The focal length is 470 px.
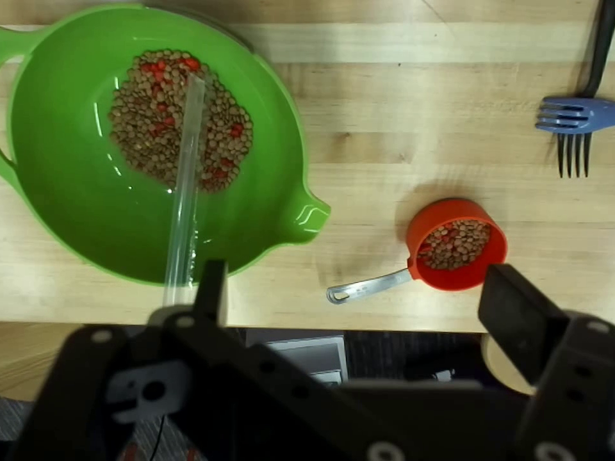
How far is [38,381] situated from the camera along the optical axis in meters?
0.970

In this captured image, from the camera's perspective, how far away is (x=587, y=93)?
1.164 ft

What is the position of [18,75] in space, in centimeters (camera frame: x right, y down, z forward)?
(-16.7, -8.9, 25.9)

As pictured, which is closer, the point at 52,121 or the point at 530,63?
the point at 52,121

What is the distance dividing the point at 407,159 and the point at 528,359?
0.262 meters

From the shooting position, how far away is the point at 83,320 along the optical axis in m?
0.465

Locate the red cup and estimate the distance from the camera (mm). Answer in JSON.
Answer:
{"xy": [462, 279], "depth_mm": 418}

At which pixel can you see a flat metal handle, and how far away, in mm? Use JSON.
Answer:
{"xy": [372, 286], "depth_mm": 410}

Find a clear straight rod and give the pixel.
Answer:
(184,186)

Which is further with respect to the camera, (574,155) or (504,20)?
(574,155)

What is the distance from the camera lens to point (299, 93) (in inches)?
13.78

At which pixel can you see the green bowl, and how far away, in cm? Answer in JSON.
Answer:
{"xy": [65, 173], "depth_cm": 32.5}

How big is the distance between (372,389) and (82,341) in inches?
2.49

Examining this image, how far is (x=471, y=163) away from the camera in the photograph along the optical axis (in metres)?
0.387

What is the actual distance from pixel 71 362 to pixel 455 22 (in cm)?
32.7

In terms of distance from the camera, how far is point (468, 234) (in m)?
0.413

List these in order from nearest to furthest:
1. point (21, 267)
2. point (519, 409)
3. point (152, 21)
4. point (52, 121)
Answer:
1. point (519, 409)
2. point (152, 21)
3. point (52, 121)
4. point (21, 267)

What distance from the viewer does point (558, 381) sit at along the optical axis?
9.3cm

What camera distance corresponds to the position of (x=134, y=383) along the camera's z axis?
0.354 feet

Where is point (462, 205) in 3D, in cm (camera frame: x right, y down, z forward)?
(12.4, -2.1, 39.1)
